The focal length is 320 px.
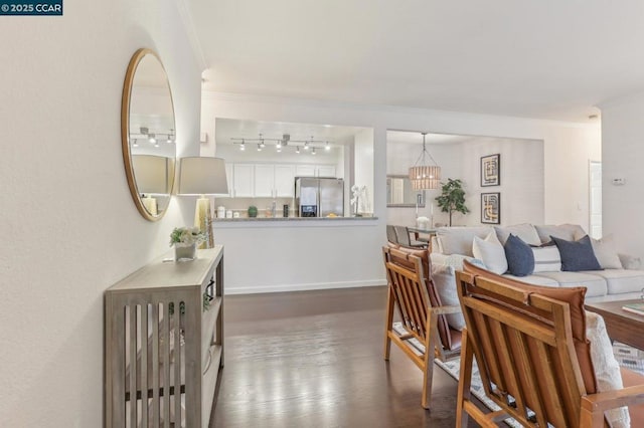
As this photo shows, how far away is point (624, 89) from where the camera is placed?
425 cm

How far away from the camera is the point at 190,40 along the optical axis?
2.92 metres

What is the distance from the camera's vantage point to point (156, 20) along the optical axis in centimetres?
187

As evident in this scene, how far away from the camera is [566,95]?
443 cm

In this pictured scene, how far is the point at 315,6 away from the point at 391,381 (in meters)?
2.84

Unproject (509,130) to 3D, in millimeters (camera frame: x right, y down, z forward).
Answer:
(3248, -1454, 5508)

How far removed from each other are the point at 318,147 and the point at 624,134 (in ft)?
16.0

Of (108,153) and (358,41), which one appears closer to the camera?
(108,153)

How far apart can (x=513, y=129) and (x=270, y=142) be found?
4485mm

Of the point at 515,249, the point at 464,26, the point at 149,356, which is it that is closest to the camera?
the point at 149,356

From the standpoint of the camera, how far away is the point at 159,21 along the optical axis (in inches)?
76.4

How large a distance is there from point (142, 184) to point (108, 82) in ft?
1.68

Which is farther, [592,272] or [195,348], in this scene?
[592,272]

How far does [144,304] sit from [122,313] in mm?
88

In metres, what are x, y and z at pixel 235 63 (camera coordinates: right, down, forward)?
(-0.94, -1.64, 3.48)

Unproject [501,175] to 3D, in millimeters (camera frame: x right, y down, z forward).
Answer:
(3777, -815, 6691)

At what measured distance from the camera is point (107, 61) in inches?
47.4

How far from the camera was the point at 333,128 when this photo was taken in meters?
4.98

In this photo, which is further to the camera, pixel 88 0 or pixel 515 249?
pixel 515 249

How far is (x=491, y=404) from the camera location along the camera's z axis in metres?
1.88

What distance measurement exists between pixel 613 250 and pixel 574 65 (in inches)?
83.9

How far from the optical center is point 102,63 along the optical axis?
1162 millimetres

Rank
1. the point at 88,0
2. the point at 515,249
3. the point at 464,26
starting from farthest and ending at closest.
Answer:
1. the point at 515,249
2. the point at 464,26
3. the point at 88,0
